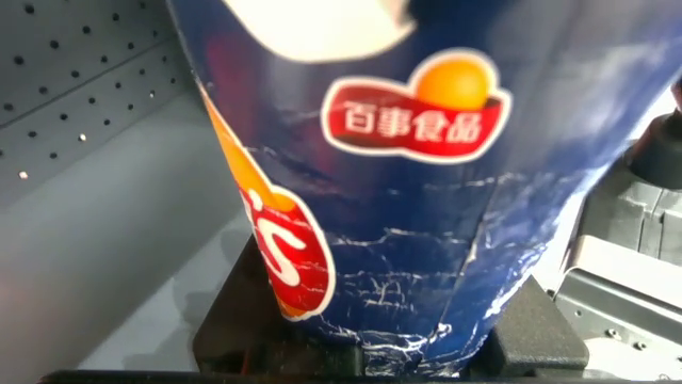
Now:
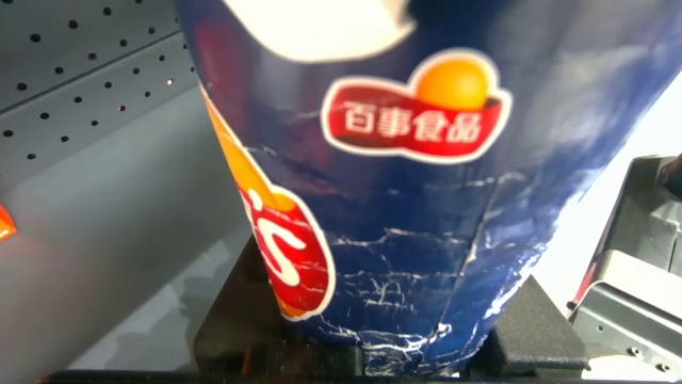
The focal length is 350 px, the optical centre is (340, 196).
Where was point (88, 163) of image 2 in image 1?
[76, 177]
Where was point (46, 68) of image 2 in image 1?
[30, 89]
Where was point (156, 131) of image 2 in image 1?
[140, 143]
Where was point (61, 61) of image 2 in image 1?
[44, 81]
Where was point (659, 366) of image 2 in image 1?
[635, 345]
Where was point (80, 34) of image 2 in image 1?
[61, 53]
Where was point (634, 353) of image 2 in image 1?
[611, 335]
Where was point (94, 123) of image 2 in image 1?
[80, 138]
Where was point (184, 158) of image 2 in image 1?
[169, 167]
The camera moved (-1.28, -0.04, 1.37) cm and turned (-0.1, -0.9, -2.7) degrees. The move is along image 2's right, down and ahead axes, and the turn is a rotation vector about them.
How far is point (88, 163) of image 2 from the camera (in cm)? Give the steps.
Match in image 1: (76, 177)
Lens distortion: small
With the camera's turn undone = (76, 177) rotated by (0.1, 0.9, 2.7) degrees = (86, 164)
Shift in x = 86 - 88 = -2 px, too small to triangulate
Depth ~ 27.6 cm
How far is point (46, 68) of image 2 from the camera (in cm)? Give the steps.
Match in image 1: (30, 89)
Lens distortion: small
With the camera's turn undone = (30, 89) rotated by (0.1, 0.9, 2.7) degrees = (45, 76)
Shift in y = 76 - 68 = 8 px, too small to triangulate
Depth ~ 23.8 cm
